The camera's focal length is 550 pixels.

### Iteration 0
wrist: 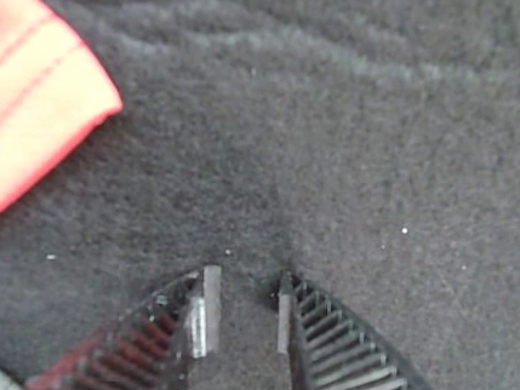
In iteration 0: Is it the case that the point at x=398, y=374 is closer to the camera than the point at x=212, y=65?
yep

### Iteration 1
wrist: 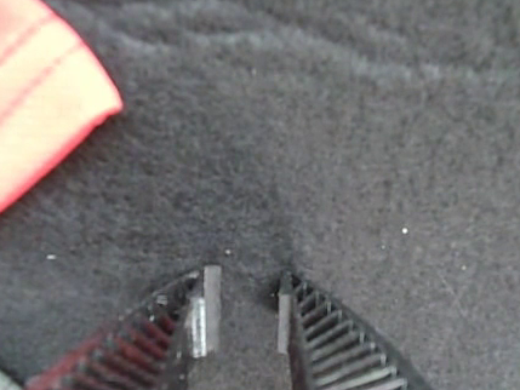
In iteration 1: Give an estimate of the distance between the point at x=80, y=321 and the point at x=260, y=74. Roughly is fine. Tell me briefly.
I'd say 85 mm.

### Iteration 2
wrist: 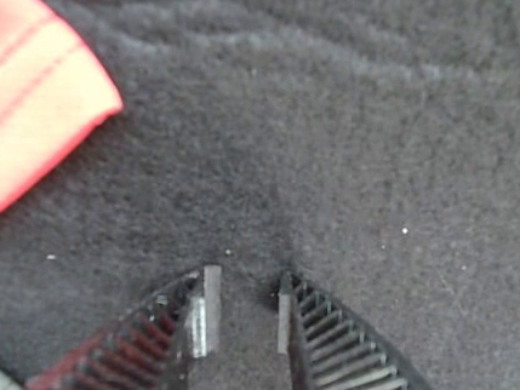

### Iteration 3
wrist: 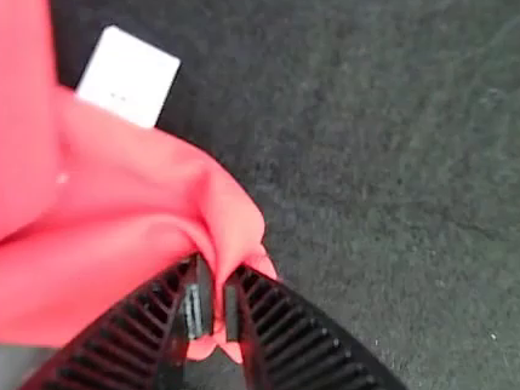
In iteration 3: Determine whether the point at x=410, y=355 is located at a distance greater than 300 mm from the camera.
nope
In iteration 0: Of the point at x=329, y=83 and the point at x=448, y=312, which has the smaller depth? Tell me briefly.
Should be the point at x=329, y=83.
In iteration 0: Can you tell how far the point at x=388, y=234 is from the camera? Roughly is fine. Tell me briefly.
150 mm or so.
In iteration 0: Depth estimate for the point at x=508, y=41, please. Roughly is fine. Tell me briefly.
Roughly 132 mm from the viewpoint.
